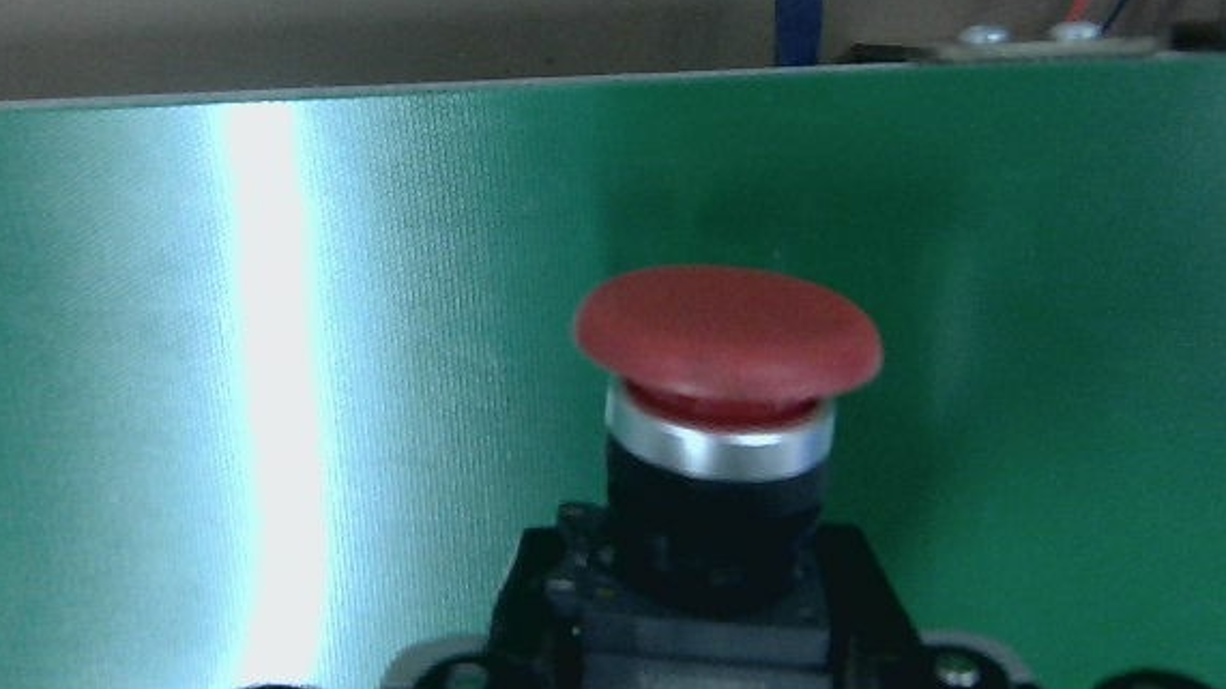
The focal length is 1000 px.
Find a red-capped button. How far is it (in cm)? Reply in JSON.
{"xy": [722, 346], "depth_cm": 13.2}
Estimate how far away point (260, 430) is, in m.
0.18
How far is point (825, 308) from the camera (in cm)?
14.3
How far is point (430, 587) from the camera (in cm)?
18.1
